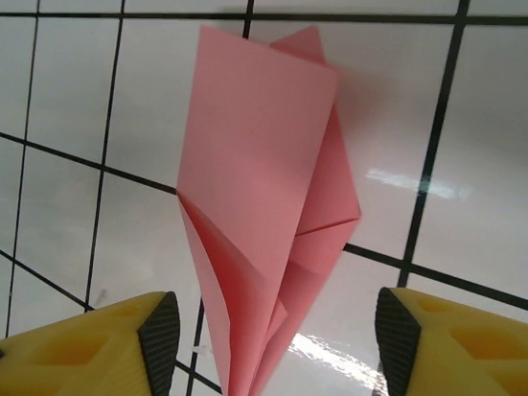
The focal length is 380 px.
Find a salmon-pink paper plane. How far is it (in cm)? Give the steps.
Position in the image: (267, 198)
Edge pixels: (242, 38), (290, 340)
Apparent span = √((290 - 242)² + (340 - 38)²) = 306 px
Real span ≈ 14.7 cm
Distance from the camera = focal length × real span / apparent span = 380 × 14.7 / 306 = 18.3 cm
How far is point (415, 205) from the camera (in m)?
0.155
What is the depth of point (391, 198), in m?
0.160
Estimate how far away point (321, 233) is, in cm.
17.5
